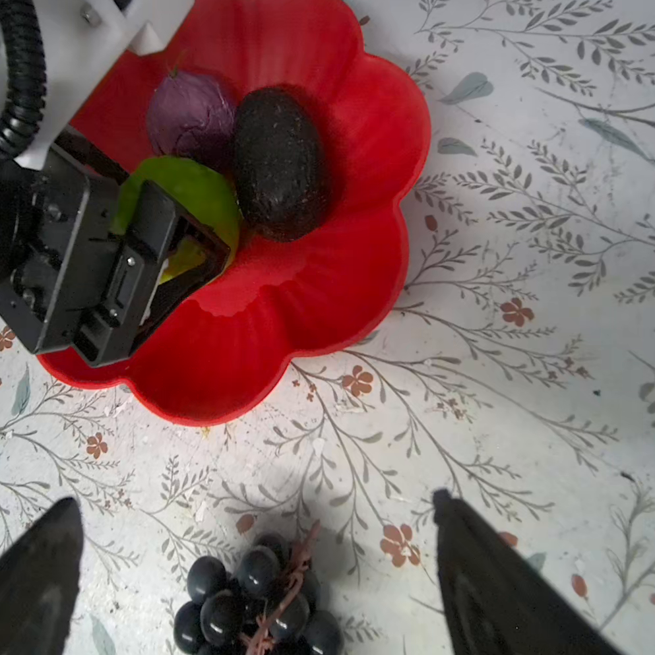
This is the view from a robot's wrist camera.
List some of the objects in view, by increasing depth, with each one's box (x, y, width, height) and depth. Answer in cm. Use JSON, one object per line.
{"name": "black avocado", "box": [233, 88, 97, 154], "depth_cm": 23.4}
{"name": "purple onion", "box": [145, 71, 90, 101], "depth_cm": 26.1}

